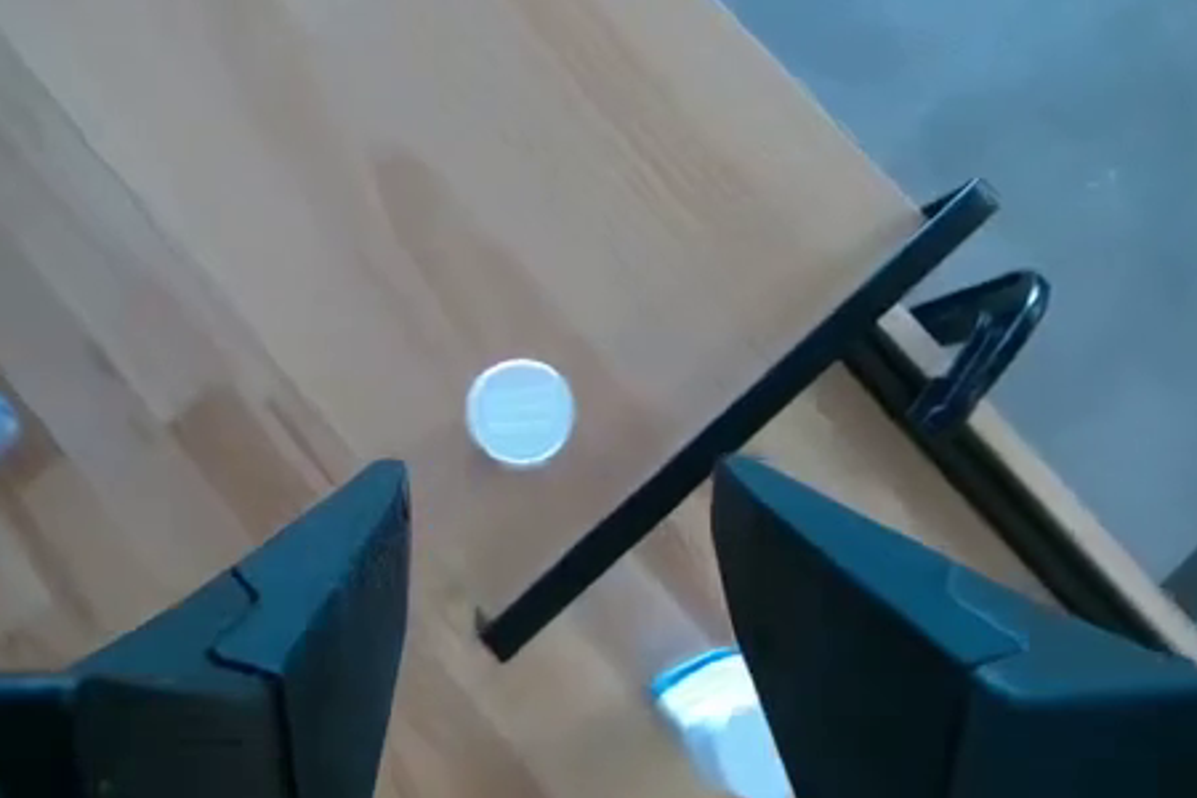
1. how far away is the white cap at pixel (520, 408) from the camera in this shot
Use inches. Leave out the unit.
8.5
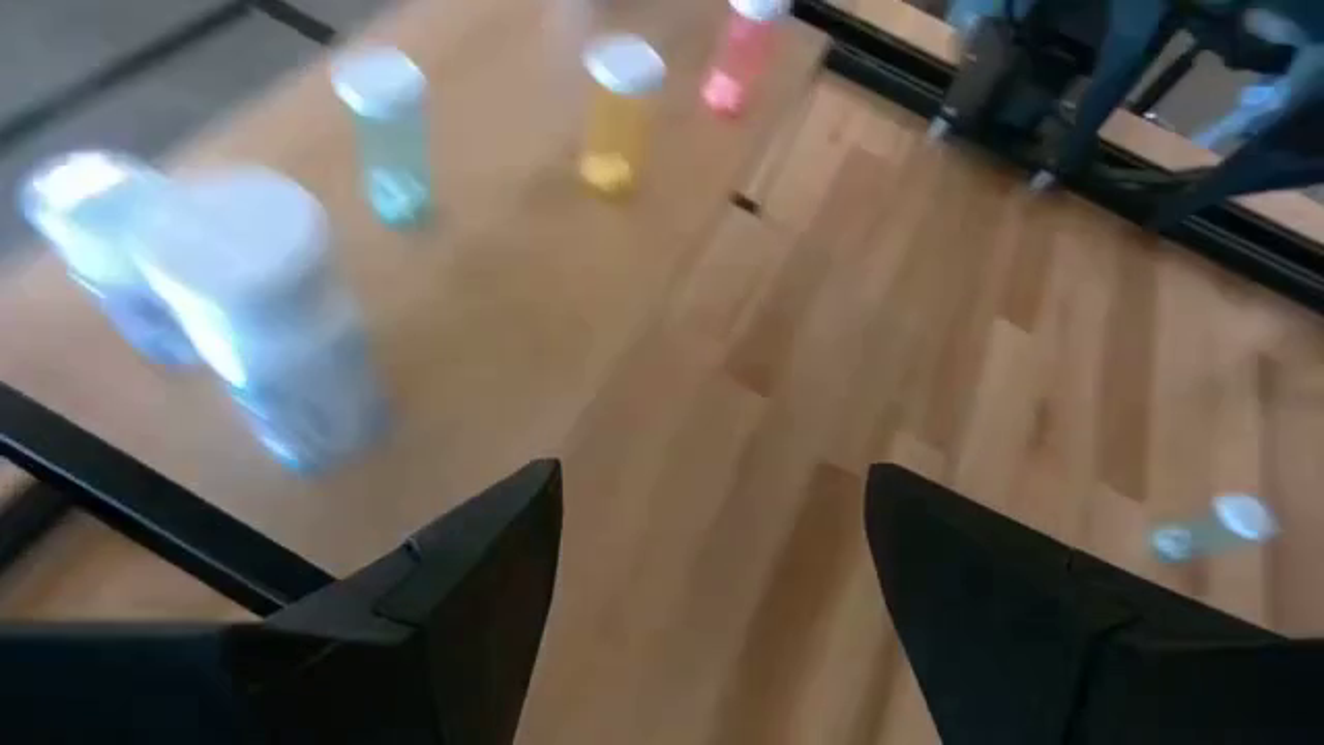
2. how far away is the white cap at pixel (627, 69) from the camera in this shot
Use inches. Leave out the unit.
9.8
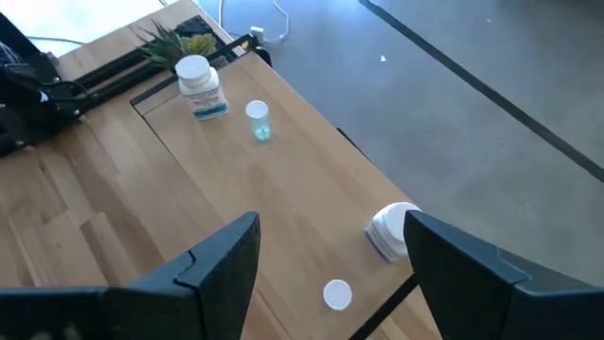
3. how far away is the white cap at pixel (336, 291) from the camera in this shot
Use inches. Leave out the unit.
11.3
